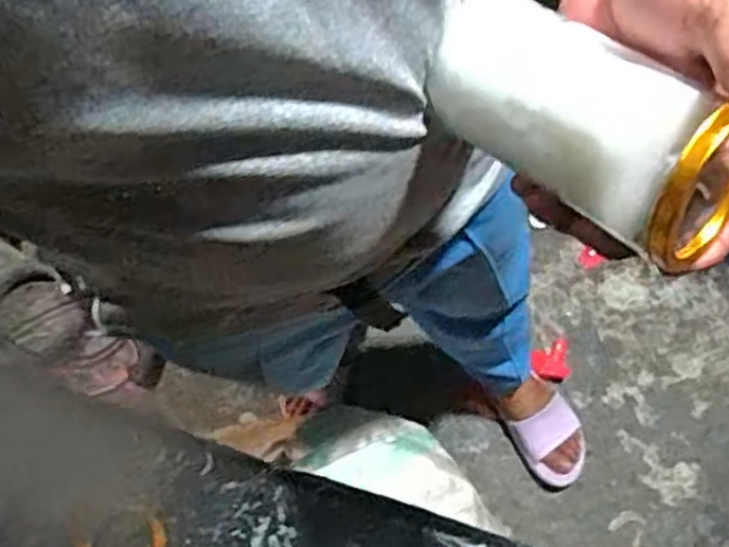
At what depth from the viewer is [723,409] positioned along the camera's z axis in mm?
1282

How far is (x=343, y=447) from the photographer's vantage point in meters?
1.12

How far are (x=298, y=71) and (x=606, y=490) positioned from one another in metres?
1.14

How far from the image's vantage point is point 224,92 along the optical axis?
0.28m

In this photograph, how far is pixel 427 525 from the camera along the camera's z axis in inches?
24.76

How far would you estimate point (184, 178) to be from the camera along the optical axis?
31.3 centimetres

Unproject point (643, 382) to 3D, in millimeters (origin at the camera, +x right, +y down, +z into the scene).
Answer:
(474, 184, 1304)

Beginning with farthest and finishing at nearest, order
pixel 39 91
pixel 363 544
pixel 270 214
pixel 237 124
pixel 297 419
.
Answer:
pixel 297 419 → pixel 363 544 → pixel 270 214 → pixel 237 124 → pixel 39 91

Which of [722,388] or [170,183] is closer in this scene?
[170,183]

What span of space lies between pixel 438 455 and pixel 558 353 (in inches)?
12.36

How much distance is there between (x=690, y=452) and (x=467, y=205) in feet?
2.92

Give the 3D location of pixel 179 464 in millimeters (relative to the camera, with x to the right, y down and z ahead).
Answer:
(-152, 158, 664)

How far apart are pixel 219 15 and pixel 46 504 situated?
0.53m

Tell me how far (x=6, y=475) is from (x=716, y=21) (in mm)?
623

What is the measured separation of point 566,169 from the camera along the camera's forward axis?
320 mm

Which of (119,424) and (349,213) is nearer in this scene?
(349,213)

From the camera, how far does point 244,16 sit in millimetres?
264

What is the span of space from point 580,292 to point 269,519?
87.7cm

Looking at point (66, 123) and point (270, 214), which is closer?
point (66, 123)

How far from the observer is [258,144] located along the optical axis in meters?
0.31

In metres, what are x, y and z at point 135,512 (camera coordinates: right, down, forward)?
(-0.185, 0.194, 0.652)

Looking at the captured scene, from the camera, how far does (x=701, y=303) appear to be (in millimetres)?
1342

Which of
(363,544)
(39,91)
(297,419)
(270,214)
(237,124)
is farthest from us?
(297,419)
